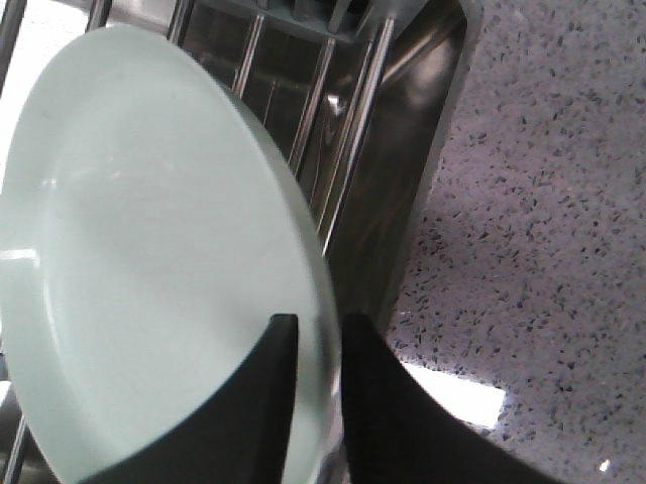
Suppose I mirror this picture across its horizontal axis. Would the plate at pixel (157,237) then appear on the left or right?
left
Drag the plate at pixel (157,237) horizontally toward the nearest side edge of the frame. Which of its sides is at the back, right or left?
right
